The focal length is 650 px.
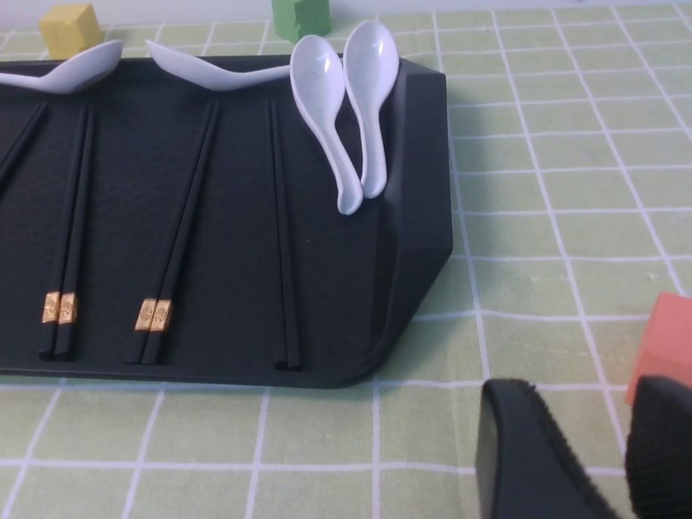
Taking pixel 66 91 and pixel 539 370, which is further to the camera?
pixel 66 91

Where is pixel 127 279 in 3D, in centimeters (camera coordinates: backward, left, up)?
(-35.0, 11.8, -1.1)

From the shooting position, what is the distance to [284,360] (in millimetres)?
299

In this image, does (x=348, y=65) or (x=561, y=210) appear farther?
(x=348, y=65)

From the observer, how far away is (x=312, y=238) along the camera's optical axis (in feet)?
1.20

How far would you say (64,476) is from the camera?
0.872 ft

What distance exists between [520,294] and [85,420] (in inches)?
8.37

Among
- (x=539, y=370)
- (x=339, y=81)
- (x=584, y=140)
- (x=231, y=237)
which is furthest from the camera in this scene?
(x=339, y=81)

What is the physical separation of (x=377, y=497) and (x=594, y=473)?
0.08 m

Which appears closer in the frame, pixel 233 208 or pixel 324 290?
pixel 324 290

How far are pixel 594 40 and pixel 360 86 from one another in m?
0.20

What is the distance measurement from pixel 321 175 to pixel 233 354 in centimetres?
14.8

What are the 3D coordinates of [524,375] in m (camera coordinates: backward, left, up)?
(-0.289, -0.078, -0.051)

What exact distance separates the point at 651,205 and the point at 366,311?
17.4 cm

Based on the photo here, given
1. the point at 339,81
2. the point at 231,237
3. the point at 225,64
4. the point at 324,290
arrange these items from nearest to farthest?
the point at 324,290, the point at 231,237, the point at 339,81, the point at 225,64

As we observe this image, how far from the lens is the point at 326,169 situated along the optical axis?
0.41 m

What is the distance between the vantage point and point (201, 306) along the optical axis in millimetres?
331

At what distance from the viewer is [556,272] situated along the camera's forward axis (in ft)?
1.10

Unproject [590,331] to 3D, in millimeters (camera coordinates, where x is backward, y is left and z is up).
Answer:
(-305, -112, -33)

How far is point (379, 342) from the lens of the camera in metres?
0.29

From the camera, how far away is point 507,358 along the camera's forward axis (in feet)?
0.97

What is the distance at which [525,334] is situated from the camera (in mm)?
306

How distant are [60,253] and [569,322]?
273 mm
